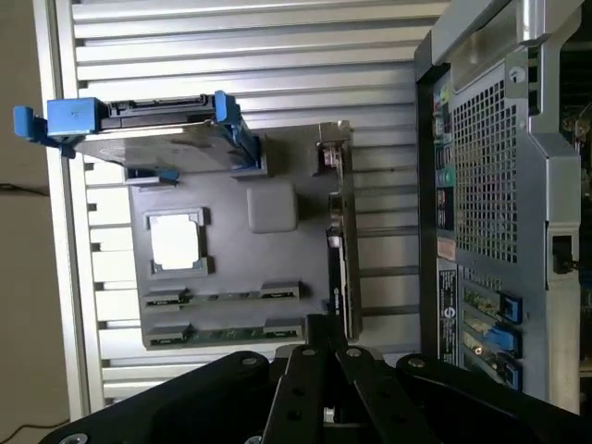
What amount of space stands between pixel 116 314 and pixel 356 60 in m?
0.349

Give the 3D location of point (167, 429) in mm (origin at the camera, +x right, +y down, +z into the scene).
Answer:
(-29, 46, 82)

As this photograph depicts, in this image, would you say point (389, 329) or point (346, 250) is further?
point (389, 329)

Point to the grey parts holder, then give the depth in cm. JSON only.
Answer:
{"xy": [236, 259], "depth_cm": 35.3}

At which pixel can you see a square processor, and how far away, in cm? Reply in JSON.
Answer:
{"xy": [176, 241], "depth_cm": 33.9}

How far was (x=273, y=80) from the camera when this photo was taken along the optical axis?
0.357m

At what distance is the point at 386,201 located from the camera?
360 mm

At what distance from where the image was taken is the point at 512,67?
7.72 inches

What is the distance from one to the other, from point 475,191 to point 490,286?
0.068m

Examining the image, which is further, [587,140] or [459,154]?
[587,140]

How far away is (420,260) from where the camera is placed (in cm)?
34.1

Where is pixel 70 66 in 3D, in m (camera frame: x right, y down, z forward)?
(-0.223, -0.159, 0.357)

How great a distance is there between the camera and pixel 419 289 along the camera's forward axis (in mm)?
345

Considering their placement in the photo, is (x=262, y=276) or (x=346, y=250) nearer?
(x=346, y=250)

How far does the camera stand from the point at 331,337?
0.129 m

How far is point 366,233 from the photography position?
362 mm

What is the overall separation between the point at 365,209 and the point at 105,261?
266mm

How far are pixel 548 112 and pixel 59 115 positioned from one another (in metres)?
0.266

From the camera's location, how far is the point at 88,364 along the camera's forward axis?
0.369 m
